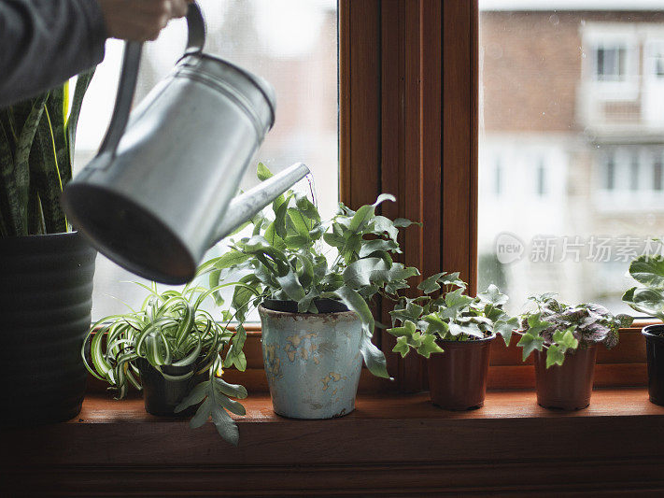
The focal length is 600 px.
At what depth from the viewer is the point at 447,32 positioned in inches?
42.6

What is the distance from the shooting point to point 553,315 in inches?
39.5

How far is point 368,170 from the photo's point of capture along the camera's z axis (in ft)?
3.57

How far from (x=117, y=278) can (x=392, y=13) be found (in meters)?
0.69

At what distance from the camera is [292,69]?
1.10 meters

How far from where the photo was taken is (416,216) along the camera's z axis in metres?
1.06

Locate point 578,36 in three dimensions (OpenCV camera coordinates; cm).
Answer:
(46, -39, 113)

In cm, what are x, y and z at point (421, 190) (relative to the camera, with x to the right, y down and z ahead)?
(16, -10, 107)

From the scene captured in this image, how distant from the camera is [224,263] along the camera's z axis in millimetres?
967

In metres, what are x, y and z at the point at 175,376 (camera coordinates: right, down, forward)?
(-0.25, 0.20, 0.95)

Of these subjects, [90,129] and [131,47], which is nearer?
[131,47]

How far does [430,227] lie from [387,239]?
0.30 ft

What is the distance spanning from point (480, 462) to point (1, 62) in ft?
2.88

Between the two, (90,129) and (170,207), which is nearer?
(170,207)

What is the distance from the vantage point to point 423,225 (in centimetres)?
110

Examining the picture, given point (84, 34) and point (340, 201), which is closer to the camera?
point (84, 34)

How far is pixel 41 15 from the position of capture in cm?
44

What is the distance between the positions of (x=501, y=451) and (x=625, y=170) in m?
0.58

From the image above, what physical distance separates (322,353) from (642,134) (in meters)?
0.75

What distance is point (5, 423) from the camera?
0.89 m

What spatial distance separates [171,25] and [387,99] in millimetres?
407
